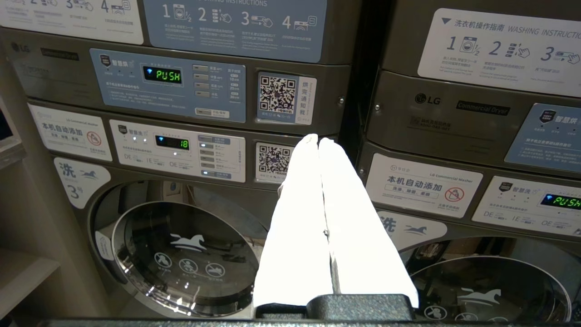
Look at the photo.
Of the two, the blue label at x=261, y=28 and the dryer drum at x=186, y=259, which one is farther back?
Answer: dryer drum
How much length does the white label at x=412, y=185 have in centimeters? Leave out the unit.
Answer: 19.2
Report the depth value at the white label at x=412, y=185. In centimeters, please. Leave out the unit.
Answer: 56.4
Measure the dryer drum at x=186, y=259 to the blue label at x=261, y=28, straight line. In centimeters, please. Leave out the unit.
Answer: 61.8
